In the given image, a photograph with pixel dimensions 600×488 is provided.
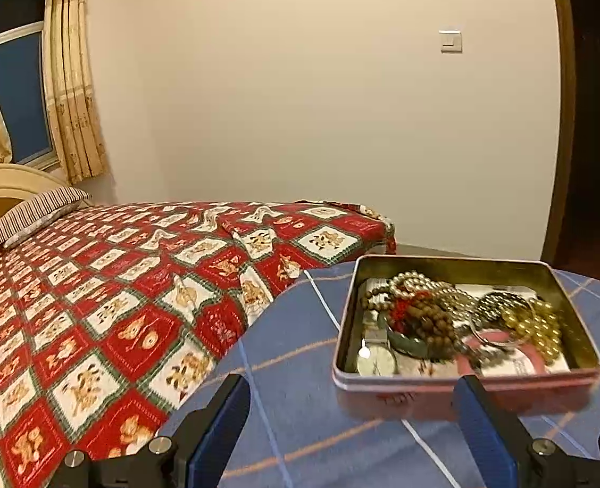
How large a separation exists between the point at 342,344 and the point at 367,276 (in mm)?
118

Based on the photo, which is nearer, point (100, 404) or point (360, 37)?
point (100, 404)

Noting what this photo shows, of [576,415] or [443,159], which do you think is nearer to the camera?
[576,415]

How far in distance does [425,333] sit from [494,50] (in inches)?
49.47

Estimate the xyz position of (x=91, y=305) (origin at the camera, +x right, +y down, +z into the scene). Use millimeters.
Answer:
(-319, 78, 417)

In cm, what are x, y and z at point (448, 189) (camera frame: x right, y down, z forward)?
(62.2, -25.0, 128.6)

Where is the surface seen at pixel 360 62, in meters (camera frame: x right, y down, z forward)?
(0.229, -0.796, 1.248)

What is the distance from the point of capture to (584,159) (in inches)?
75.83

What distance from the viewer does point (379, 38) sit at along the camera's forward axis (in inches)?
45.56

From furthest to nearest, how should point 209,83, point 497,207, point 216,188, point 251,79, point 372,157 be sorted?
point 216,188
point 209,83
point 251,79
point 372,157
point 497,207

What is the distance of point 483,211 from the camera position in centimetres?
123.9

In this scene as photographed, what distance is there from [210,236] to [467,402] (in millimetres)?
521

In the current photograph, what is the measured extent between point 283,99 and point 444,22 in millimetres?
830

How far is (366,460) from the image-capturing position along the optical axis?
6.87 inches

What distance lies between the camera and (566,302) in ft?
0.692

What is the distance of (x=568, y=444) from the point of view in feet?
0.443

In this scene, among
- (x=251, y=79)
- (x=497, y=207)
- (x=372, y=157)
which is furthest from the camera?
(x=251, y=79)

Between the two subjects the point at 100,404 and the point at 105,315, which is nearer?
the point at 100,404

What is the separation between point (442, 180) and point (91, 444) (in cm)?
141.0

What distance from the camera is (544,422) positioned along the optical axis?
0.160m

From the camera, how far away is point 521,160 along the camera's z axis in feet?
3.482

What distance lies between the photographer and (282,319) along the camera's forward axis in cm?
31.1

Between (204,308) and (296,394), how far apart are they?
168 mm
